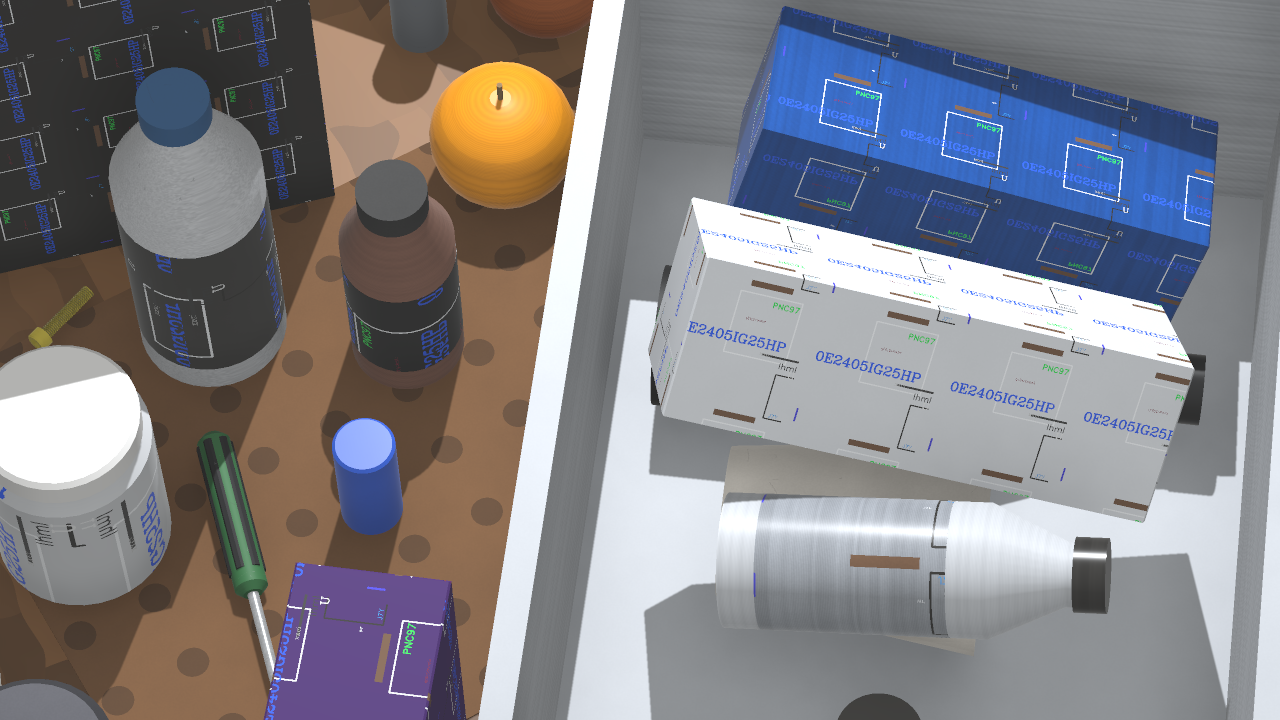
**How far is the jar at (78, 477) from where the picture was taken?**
1.88 m

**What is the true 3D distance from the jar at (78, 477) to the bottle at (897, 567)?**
0.33 m

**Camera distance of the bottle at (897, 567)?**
1.83 m

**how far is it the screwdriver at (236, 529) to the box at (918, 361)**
0.32 m

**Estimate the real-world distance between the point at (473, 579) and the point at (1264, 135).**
0.39 m

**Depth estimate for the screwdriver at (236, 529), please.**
1.97 m

